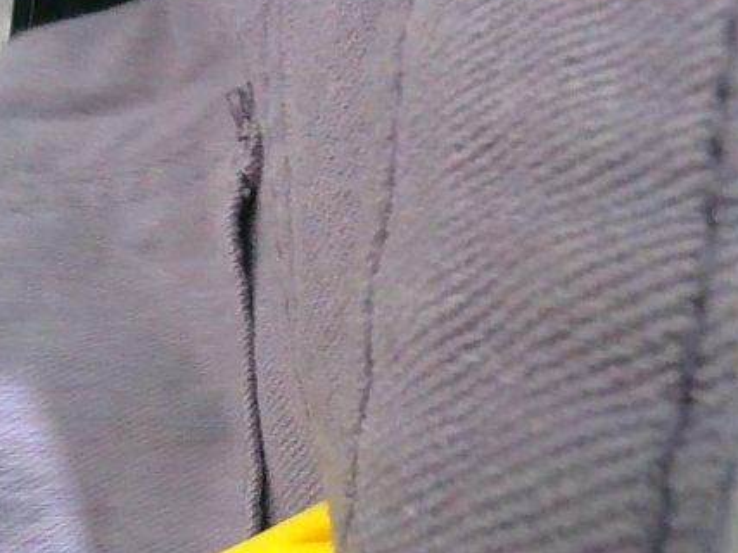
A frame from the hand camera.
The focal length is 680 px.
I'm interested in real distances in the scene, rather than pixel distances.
Question: How far is point (152, 386) to point (185, 439)?
Answer: 1.8 centimeters.

Question: Which is nearer to us in this shot, point (220, 137) or point (429, 161)?
Options: point (429, 161) | point (220, 137)
Answer: point (429, 161)

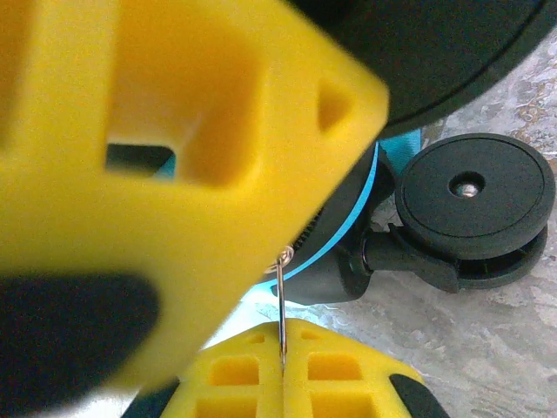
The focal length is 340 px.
Question: How far is point (439, 134) to point (339, 341)?
Options: 27.8 centimeters | 10.1 centimeters | 6.1 centimeters | 16.8 centimeters
Answer: 16.8 centimeters

Question: Which is nearer to us in this shot, point (509, 265) or point (339, 341)?
Options: point (339, 341) | point (509, 265)
Answer: point (339, 341)

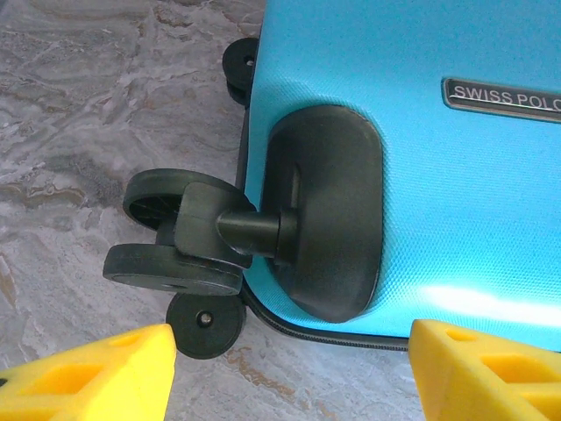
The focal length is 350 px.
Question: How far is point (395, 109) to point (51, 214)?
Options: 22.6 centimeters | 32.1 centimeters
Answer: 32.1 centimeters

Question: Which is nearer to us in this shot, point (490, 75) or point (129, 54)?
Options: point (129, 54) | point (490, 75)
Answer: point (490, 75)

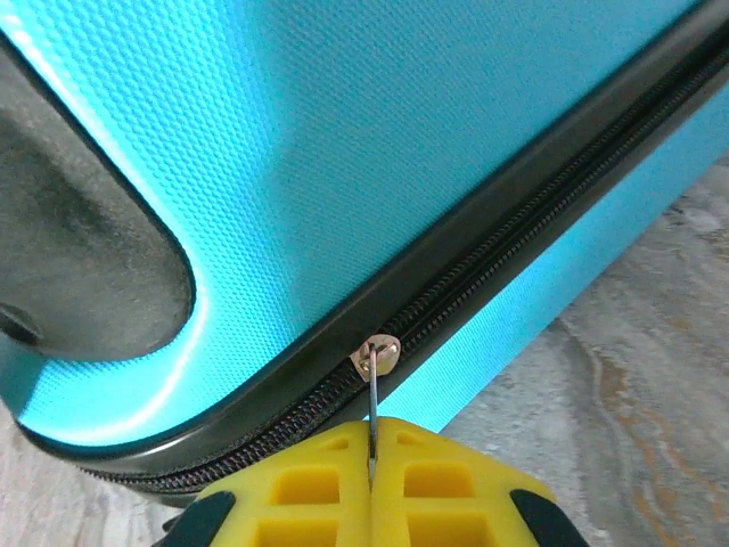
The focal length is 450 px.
Question: How far is point (665, 274) to point (340, 353)?
Options: 18.6 centimeters | 27.5 centimeters
Answer: 18.6 centimeters

Question: Which is nearer to us in this shot, point (665, 274) or point (127, 323)?
Options: point (127, 323) | point (665, 274)
Answer: point (127, 323)

